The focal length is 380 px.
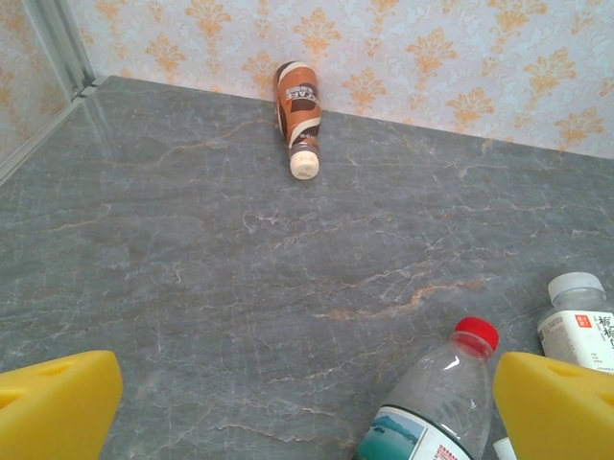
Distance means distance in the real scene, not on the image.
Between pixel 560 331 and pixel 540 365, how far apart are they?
0.900 feet

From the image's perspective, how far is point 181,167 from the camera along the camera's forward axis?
44.0 cm

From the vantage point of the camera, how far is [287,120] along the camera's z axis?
1.467ft

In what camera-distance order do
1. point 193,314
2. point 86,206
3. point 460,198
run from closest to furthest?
1. point 193,314
2. point 86,206
3. point 460,198

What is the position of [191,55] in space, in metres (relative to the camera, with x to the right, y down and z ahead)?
(-0.155, -0.245, 0.523)

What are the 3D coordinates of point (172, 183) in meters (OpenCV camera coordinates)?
(-0.146, -0.053, 0.423)

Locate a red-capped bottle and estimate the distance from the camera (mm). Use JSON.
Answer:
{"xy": [436, 394], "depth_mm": 247}

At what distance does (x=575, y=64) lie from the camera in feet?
1.43

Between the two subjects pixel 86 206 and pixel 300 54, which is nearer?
pixel 86 206

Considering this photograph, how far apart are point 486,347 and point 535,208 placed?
9.33 inches

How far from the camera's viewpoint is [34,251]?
1.164 ft

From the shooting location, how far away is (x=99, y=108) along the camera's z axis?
49.8cm

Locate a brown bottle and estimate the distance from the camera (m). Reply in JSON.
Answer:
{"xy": [296, 110], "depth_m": 0.443}

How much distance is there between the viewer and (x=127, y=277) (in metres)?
0.34

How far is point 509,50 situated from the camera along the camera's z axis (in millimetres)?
439

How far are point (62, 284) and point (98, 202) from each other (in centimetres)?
10.0

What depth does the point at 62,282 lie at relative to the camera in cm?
33.7

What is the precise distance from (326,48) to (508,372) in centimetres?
47.4

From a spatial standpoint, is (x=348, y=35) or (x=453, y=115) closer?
(x=348, y=35)
